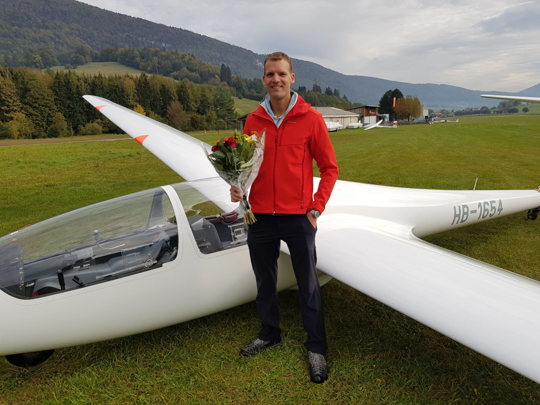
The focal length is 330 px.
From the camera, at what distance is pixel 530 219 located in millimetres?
6758

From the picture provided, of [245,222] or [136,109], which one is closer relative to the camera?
[245,222]

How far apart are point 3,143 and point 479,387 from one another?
139 feet

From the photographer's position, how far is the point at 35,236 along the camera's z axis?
2.94 metres

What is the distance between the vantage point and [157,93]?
7712 centimetres

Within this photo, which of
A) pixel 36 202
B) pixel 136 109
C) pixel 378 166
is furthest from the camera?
pixel 136 109

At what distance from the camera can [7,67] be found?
2207 inches

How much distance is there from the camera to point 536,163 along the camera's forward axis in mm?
14148

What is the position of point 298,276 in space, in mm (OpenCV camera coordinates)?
(235, 607, 2717)

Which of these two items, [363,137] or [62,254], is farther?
[363,137]

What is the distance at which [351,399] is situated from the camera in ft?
8.59

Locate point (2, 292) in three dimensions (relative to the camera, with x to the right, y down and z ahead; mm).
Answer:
(-2028, 687, 2500)

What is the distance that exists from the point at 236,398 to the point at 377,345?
58.1 inches

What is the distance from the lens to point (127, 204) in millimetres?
3373

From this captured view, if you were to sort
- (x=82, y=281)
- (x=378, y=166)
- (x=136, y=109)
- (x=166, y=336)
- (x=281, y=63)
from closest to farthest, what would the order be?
(x=281, y=63)
(x=82, y=281)
(x=166, y=336)
(x=378, y=166)
(x=136, y=109)

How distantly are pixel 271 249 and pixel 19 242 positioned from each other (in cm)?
221

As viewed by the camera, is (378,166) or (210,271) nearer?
(210,271)

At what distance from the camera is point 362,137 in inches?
1399

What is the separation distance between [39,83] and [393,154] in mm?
63142

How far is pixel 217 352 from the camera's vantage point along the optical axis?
315cm

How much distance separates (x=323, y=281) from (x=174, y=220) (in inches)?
71.0

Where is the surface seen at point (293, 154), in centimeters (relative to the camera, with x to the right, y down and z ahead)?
(17, -35, 238)

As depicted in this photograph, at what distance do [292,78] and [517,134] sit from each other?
36587mm
